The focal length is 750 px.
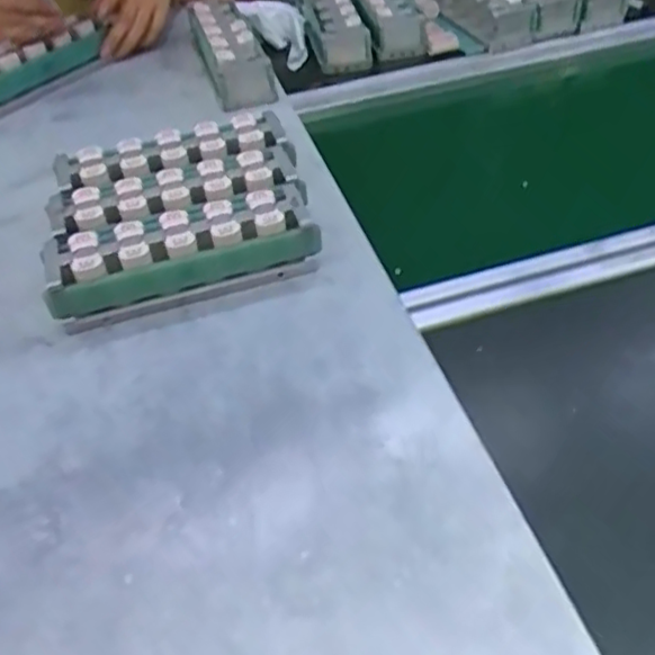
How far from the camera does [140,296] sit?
55.3 centimetres

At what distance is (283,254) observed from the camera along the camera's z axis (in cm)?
57.2

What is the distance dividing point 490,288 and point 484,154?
0.411 metres

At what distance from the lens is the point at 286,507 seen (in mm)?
435

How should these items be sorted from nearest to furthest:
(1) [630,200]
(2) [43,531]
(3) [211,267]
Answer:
(2) [43,531] → (3) [211,267] → (1) [630,200]

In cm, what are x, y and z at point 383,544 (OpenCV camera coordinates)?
(3.0, 11.8, 41.1)

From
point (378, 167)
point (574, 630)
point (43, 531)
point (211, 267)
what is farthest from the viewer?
point (378, 167)

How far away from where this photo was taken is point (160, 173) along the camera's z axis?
631 mm

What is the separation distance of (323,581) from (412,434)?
110 millimetres

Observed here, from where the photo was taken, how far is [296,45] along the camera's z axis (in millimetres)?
965

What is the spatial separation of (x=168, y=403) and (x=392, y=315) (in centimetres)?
17.1

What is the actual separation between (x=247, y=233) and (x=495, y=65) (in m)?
0.506

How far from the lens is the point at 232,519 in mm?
436

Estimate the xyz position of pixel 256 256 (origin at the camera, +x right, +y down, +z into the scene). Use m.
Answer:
(-0.054, -0.054, 0.567)

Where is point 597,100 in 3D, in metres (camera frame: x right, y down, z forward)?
(0.358, -0.301, 0.998)

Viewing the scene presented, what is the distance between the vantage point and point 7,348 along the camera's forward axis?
21.14 inches

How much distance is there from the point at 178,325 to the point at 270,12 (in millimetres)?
621

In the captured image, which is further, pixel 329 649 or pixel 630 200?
pixel 630 200

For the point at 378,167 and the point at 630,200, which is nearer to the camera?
the point at 378,167

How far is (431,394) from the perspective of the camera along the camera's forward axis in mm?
493

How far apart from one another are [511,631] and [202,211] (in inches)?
14.58

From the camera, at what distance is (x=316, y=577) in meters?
0.403

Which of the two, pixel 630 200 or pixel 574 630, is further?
pixel 630 200
